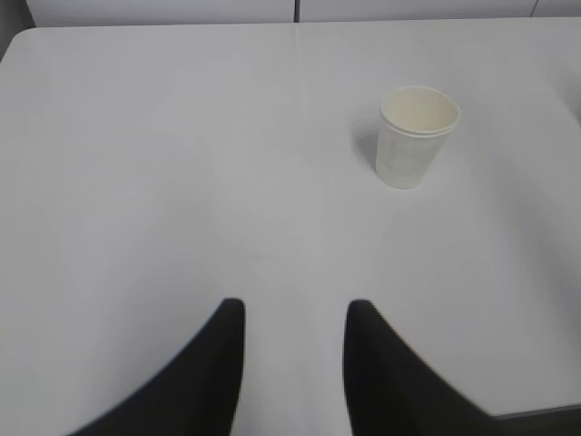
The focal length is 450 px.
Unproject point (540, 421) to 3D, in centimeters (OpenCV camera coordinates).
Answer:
(17.7, 15.5, 31.9)

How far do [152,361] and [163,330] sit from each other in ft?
0.081

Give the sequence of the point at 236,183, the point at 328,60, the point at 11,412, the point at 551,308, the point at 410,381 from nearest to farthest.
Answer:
1. the point at 410,381
2. the point at 11,412
3. the point at 551,308
4. the point at 236,183
5. the point at 328,60

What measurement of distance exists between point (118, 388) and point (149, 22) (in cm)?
52.8

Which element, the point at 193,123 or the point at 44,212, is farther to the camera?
the point at 193,123

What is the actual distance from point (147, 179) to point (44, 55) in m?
0.280

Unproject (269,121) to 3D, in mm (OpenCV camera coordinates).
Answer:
(-25, -97, 527)

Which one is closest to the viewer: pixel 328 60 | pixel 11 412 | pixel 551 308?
pixel 11 412

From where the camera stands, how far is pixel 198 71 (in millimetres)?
587

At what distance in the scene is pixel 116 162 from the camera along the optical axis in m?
0.473

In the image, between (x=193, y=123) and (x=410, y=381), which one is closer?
(x=410, y=381)

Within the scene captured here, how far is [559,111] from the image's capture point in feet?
1.829

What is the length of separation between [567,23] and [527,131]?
305mm

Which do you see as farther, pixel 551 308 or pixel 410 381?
pixel 551 308

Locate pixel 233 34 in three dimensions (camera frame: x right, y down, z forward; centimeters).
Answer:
(-8.2, -24.4, 64.9)

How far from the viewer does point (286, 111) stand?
0.541 m

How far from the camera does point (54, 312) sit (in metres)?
0.362

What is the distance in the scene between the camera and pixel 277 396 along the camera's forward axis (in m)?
0.325

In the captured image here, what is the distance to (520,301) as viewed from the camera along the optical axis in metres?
0.383

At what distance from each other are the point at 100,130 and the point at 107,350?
10.35 inches

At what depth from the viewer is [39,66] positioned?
22.74 inches

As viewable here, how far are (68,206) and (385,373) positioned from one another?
1.374ft

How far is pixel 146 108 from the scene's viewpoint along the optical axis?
533mm
